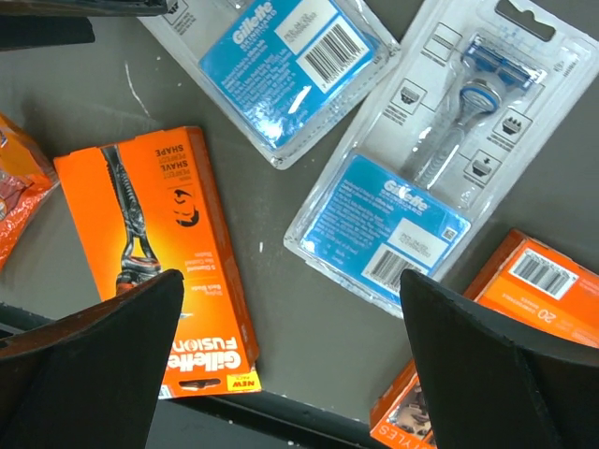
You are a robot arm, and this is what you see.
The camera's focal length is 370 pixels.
Query: Would the blister pack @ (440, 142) be right of centre in a horizontally flipped copy of this image?
Result: no
Query: For the longest reach from an image edge to the blister pack, should the arm enter from the right or left edge?
Result: left
